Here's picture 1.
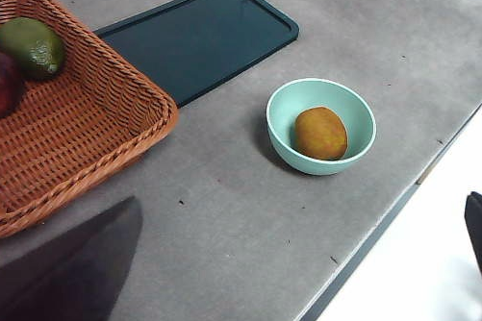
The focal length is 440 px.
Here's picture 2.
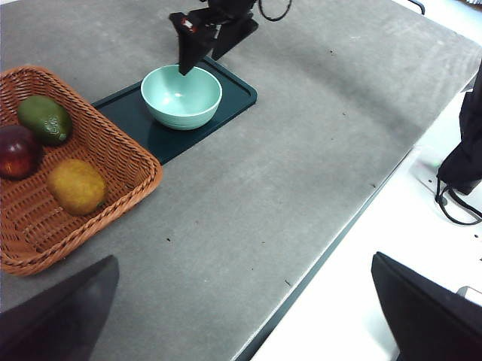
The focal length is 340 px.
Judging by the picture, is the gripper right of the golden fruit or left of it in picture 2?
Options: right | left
right
